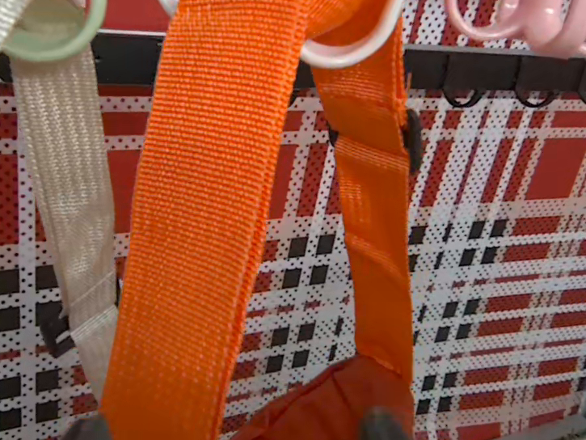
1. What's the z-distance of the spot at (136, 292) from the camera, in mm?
148
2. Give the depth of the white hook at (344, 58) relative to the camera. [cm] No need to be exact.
18
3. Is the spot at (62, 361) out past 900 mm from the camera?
No.
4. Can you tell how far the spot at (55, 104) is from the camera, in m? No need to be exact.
0.16
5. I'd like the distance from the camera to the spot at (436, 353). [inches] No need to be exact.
28
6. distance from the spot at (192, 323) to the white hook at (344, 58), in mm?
94
